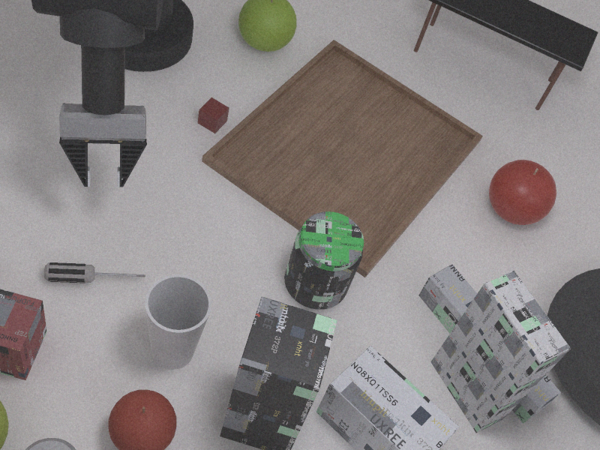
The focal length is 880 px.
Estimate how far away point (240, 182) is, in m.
1.091
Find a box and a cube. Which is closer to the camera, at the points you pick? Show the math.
Box: pixel (498, 351), depth ≈ 87.8 cm
Cube: pixel (213, 115), depth ≈ 112.3 cm
Comparison: 87.8 < 112.3
Answer: box
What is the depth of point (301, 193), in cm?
110.9
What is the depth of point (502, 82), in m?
1.291
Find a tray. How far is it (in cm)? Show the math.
Position in the image: (345, 149)
Edges: (269, 96), (424, 207)
Size in the image = √((424 − 269)² + (207 − 96)²) = 191 px
True size ≈ 25.5 cm
Depth = focal length × true size / size in the image = 880 × 25.5 / 191 = 117.5 cm
